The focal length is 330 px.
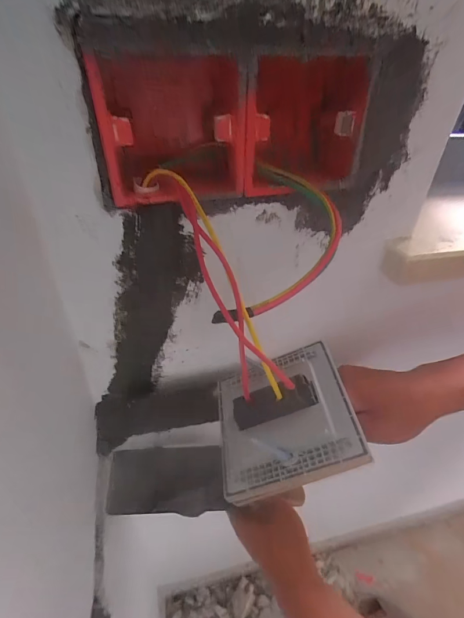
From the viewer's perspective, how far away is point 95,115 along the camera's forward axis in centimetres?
18.6

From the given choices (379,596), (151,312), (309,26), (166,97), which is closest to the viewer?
(309,26)

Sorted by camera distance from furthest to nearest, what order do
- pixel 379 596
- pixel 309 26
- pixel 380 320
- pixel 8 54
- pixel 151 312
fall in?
pixel 379 596
pixel 380 320
pixel 151 312
pixel 309 26
pixel 8 54

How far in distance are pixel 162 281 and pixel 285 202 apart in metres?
0.112

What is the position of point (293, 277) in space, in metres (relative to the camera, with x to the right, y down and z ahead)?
(0.053, -0.027, 0.286)

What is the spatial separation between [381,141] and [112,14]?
0.181 metres

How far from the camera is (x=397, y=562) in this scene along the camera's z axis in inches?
34.06

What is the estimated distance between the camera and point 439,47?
0.205 meters

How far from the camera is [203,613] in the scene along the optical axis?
778 millimetres

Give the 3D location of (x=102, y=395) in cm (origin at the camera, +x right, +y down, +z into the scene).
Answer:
(-12.6, 8.4, 32.2)

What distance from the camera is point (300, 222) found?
25.9 centimetres

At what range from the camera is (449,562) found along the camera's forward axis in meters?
0.877

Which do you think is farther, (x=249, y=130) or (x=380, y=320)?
(x=380, y=320)

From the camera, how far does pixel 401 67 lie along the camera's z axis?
0.208m

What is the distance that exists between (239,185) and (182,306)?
0.109 metres

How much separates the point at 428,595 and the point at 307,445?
38.23 inches

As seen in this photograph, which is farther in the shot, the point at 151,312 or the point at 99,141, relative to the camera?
the point at 151,312

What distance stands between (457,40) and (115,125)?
8.52 inches

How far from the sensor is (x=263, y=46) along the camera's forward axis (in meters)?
0.186

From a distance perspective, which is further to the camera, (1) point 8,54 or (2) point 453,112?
(2) point 453,112

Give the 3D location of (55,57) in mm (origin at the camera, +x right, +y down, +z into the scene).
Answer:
(-88, -126, 165)

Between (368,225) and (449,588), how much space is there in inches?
40.32

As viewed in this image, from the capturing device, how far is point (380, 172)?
24.8 cm
